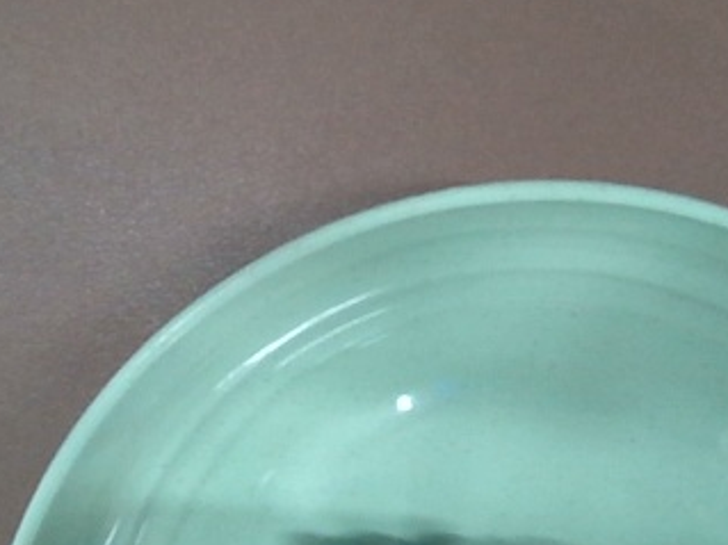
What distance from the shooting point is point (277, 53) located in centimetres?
18.1

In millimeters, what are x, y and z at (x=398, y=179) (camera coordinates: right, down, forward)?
(7, -19, 178)

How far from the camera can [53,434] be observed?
0.603ft

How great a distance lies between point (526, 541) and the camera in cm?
16.9

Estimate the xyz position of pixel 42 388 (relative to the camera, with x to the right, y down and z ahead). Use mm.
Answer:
(-65, 24, 184)

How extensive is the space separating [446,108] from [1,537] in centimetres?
12.6

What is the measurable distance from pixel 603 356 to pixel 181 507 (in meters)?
0.09

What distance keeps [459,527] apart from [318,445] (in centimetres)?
3.2

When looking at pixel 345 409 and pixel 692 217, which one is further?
pixel 345 409

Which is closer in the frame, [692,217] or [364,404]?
[692,217]

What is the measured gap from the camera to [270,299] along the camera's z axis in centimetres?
15.7

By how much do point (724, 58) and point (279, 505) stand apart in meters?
0.12

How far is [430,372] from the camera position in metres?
0.17

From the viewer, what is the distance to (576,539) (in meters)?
0.17

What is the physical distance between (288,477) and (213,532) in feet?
0.06

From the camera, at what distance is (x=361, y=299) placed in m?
0.16

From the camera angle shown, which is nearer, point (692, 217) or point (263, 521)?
point (692, 217)

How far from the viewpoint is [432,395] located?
170 millimetres

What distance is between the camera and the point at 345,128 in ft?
0.59

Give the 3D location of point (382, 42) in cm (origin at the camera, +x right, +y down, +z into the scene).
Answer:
(0.4, -4.6, 17.9)

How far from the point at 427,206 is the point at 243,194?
4.7 centimetres
